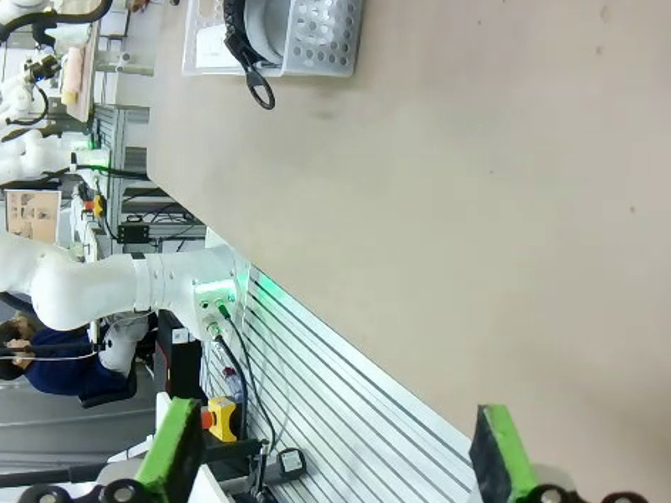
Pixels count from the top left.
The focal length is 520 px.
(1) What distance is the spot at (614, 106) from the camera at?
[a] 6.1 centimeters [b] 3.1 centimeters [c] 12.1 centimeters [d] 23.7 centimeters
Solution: [d] 23.7 centimeters
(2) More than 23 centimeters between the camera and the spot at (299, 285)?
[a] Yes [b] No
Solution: [a] Yes
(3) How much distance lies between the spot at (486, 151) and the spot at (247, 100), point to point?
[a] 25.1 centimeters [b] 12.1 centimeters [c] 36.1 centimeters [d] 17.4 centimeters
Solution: [c] 36.1 centimeters
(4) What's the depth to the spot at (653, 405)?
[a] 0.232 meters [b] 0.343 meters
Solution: [a] 0.232 meters
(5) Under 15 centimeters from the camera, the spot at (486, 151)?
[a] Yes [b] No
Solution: [b] No
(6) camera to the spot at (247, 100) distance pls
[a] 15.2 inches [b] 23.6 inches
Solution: [b] 23.6 inches
